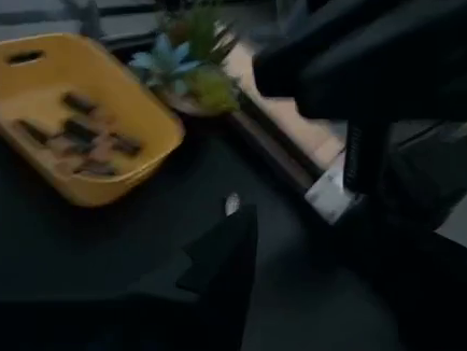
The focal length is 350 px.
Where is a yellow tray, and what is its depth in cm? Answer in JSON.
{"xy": [25, 70], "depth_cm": 30.6}
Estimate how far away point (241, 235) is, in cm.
8.3
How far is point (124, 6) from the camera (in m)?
1.89
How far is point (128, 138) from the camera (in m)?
0.34
